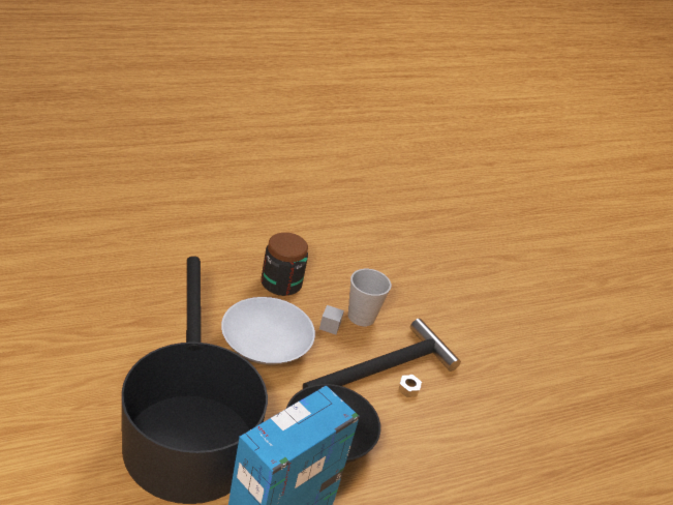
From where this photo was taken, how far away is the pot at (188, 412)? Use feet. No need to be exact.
4
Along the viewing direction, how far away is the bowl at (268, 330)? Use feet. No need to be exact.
5
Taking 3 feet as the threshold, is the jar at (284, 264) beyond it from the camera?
yes
